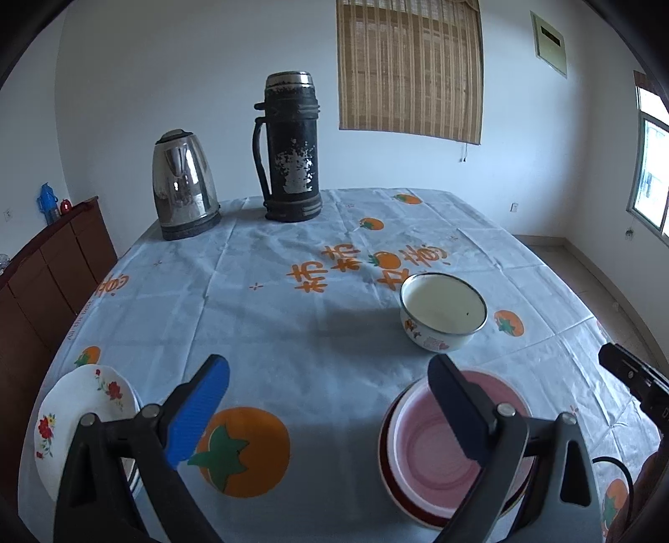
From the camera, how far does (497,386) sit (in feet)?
0.514

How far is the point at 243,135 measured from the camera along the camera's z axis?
1474 mm

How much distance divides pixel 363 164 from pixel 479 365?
1767 millimetres

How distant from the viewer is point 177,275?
15.70 inches

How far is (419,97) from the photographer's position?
1.413 meters

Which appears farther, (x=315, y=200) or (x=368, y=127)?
(x=368, y=127)

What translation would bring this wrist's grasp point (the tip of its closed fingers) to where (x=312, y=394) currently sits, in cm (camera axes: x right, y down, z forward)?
(-1.4, 7.1, 10.2)

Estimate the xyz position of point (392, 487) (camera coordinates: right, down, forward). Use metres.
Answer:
(0.039, 0.120, 0.114)

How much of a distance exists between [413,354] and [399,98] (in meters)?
1.891

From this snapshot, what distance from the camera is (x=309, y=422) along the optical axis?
0.209m

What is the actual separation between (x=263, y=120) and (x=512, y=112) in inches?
92.18

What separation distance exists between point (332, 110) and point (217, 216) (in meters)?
1.393

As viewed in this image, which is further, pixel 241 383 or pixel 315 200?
pixel 315 200

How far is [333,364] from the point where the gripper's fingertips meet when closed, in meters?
0.140

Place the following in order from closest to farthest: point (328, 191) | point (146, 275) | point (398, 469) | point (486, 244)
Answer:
1. point (398, 469)
2. point (146, 275)
3. point (486, 244)
4. point (328, 191)

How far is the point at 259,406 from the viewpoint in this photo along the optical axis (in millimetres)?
221

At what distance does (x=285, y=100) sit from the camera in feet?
1.291

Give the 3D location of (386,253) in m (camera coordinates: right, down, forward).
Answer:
(0.104, -0.057, 0.438)

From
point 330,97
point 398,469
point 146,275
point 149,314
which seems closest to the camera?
point 398,469

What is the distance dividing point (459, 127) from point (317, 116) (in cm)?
177.3

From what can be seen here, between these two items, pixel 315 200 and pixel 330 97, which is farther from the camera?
pixel 330 97

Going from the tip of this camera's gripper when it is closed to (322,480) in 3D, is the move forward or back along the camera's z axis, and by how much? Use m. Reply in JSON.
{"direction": "forward", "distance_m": 0.034}

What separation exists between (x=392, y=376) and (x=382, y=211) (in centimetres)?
45.3

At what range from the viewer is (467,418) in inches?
2.88

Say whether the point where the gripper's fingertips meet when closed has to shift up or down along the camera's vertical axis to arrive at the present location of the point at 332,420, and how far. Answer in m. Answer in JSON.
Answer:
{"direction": "down", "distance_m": 0.088}

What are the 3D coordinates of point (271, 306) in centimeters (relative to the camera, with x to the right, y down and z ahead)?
(-7.3, 2.8, 33.4)

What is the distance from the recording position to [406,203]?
2.148ft
